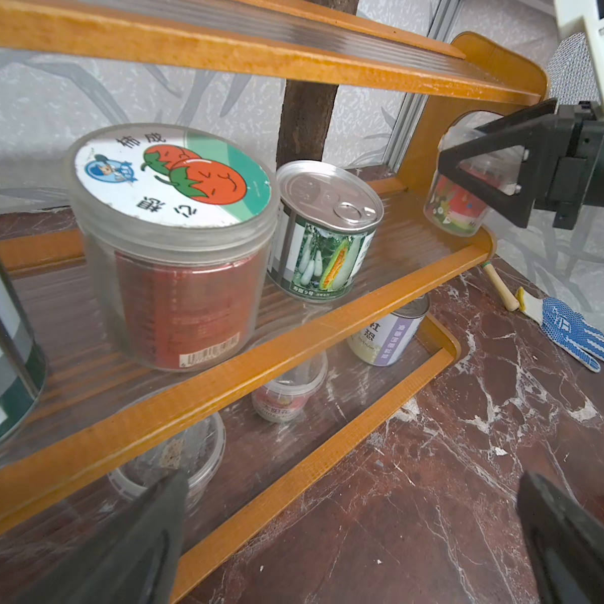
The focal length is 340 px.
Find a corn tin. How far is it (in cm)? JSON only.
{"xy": [322, 236], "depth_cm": 20.8}
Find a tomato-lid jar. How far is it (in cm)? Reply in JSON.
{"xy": [173, 251], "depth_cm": 12.7}
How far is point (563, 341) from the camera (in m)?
0.586
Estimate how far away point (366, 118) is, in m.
0.776
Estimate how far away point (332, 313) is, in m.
0.237
